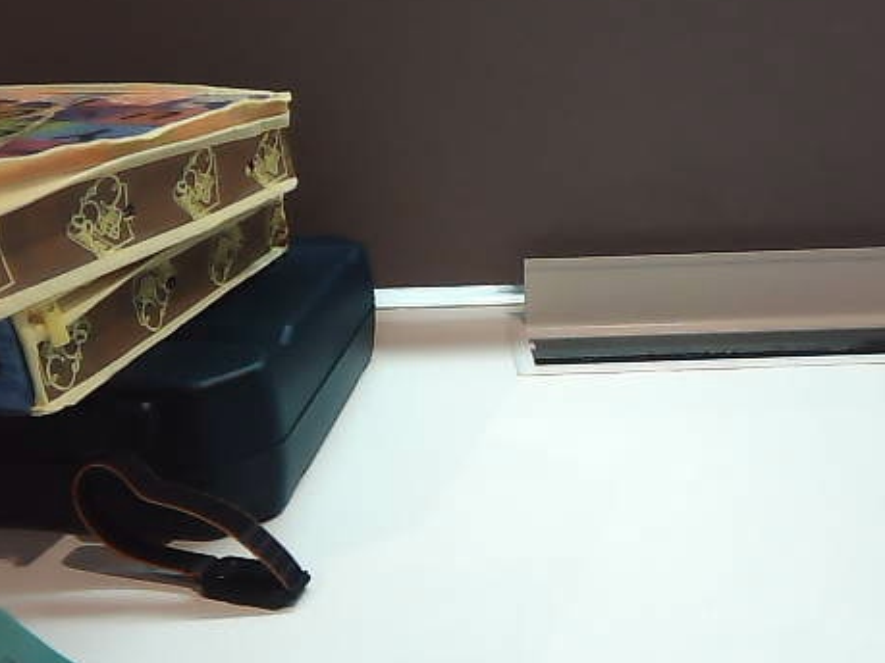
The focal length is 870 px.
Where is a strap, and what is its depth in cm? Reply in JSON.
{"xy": [268, 583], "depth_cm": 40.4}
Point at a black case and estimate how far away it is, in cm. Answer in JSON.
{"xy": [230, 409], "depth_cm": 42.6}
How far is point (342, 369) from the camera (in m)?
0.566
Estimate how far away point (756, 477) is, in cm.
49.7
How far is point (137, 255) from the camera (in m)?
0.424
